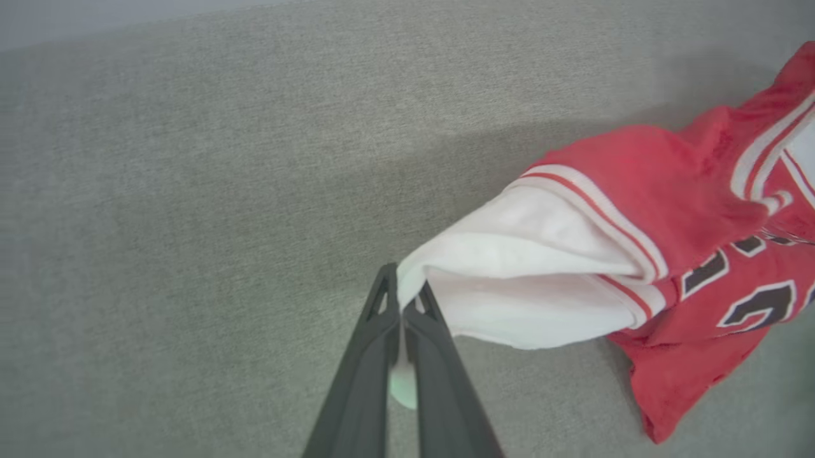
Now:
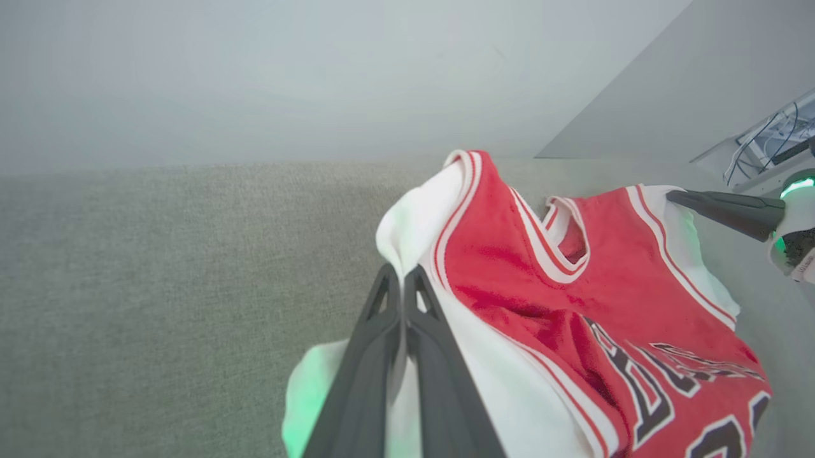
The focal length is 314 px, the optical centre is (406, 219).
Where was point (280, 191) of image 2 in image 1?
[321, 37]
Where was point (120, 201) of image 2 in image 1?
[169, 55]
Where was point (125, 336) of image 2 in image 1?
[200, 179]
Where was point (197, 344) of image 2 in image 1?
[262, 186]
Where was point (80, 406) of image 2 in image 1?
[175, 234]
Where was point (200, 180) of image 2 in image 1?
[240, 29]
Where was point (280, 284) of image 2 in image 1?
[330, 134]
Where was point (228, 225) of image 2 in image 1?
[273, 75]
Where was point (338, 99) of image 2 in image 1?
out of view
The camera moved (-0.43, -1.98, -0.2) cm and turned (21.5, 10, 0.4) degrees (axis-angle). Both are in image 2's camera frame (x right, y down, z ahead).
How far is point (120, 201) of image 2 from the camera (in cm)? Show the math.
Same point in image 1: (169, 55)
Lens distortion: too large to triangulate
Estimated depth ≈ 19.2 cm
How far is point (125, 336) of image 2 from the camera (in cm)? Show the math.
Same point in image 1: (200, 179)
Lens distortion: too large to triangulate
Estimated depth ≈ 15.6 cm
